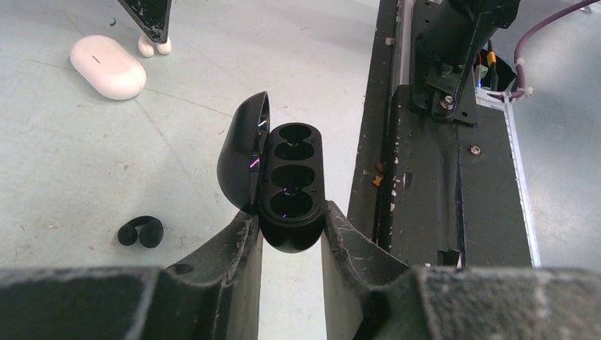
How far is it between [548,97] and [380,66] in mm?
203

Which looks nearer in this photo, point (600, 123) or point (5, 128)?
point (5, 128)

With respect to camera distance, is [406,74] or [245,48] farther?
[406,74]

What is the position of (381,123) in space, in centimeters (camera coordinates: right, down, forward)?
(8.2, -4.7, 34.0)

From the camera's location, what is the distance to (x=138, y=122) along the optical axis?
0.869 feet

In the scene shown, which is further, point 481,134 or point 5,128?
point 481,134

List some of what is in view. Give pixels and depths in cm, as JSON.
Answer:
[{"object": "closed pale pink case", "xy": [108, 66], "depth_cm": 25.7}, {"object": "open black charging case", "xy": [287, 177], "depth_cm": 13.4}, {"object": "pale pink earbud", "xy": [164, 48], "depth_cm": 30.3}, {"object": "black base rail", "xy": [436, 173], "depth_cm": 29.6}]

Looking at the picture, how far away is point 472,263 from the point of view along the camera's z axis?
0.255 meters

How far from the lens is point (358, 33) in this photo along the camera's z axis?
0.385 m

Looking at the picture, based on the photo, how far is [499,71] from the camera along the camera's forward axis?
1.309ft

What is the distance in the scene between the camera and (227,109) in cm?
29.0

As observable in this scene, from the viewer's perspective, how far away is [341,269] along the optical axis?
0.077 metres

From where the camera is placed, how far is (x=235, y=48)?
0.331 metres

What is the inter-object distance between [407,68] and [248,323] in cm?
34.1

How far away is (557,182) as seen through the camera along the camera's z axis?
0.321m

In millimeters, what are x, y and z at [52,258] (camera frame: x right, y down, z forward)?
(-151, 54, 204)

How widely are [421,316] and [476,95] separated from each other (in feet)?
1.240

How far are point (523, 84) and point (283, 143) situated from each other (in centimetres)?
36.7
